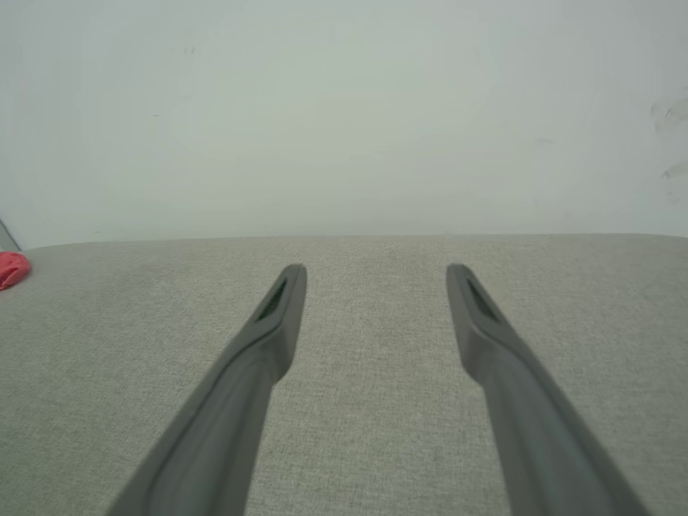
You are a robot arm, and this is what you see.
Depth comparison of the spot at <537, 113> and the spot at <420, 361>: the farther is the spot at <537, 113>.
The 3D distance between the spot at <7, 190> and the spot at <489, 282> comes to 1038 millimetres.
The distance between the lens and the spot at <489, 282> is 329 millimetres.
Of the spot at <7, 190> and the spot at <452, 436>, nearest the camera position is the spot at <452, 436>.
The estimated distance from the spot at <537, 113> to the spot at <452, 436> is 484 millimetres.
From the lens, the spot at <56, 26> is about 588 millimetres away.
